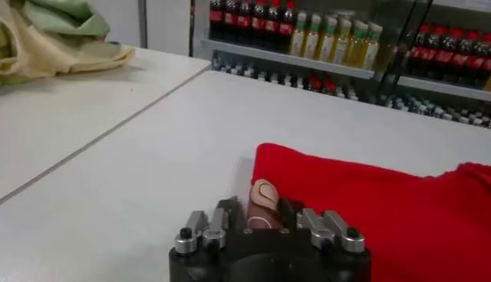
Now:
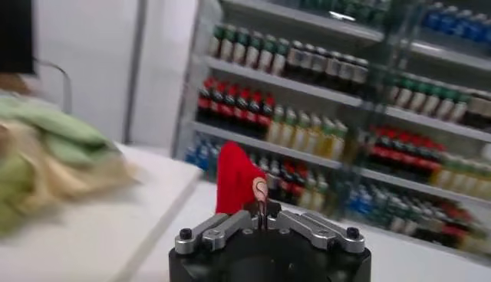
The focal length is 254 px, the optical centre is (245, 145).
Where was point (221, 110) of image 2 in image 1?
[236, 22]
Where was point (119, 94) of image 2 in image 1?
[131, 26]
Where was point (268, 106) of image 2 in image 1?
[290, 11]
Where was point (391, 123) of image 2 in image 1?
[439, 18]
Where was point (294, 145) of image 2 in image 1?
[321, 55]
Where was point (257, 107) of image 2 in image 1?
[276, 14]
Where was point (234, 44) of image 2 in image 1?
out of view
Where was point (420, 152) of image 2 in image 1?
[476, 49]
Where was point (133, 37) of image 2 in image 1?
out of view
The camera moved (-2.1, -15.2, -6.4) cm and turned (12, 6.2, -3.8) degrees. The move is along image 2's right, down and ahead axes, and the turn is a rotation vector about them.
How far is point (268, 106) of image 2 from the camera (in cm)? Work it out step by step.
In image 1: (290, 11)
Lens distortion: small
With the camera's turn undone = (290, 11) rotated by (-12, -6.2, 3.8) degrees = (266, 76)
Disparity in y = 76 - 106 = -30 px
Pixels from centre = 76 - 145 = -69 px
Depth = (focal length * move down - pixels from centre * move ahead) / disparity = (254 * (-15.2) - (-69) * (-6.4)) / (-30) = (-3860.8 - 441.6) / (-30) = -4302.4 / (-30) = 143.4 cm
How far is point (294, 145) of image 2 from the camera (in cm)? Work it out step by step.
In image 1: (321, 55)
Lens distortion: small
With the camera's turn undone = (321, 55) rotated by (-12, -6.2, 3.8) degrees = (293, 117)
Disparity in y = 117 - 145 = -28 px
Pixels from centre = 117 - 145 = -28 px
Depth = (focal length * move down - pixels from centre * move ahead) / disparity = (254 * (-15.2) - (-28) * (-6.4)) / (-28) = (-3860.8 - 179.2) / (-28) = -4040 / (-28) = 144.3 cm
